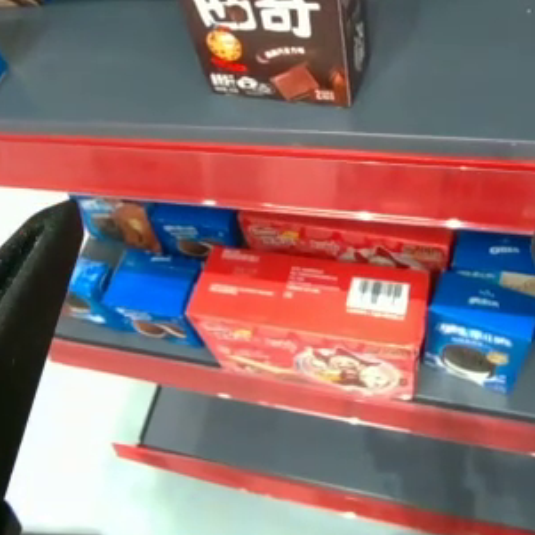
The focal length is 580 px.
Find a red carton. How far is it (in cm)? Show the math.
Pixel: (303, 320)
Edge pixels: (189, 308), (422, 337)
Size in the image = √((422 − 189)² + (337 − 308)²) = 235 px
Real size ≈ 23.7 cm
Depth = focal length × real size / size in the image = 580 × 23.7 / 235 = 58.5 cm
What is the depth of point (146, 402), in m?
1.279
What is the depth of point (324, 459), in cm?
106.1
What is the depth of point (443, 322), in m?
0.579
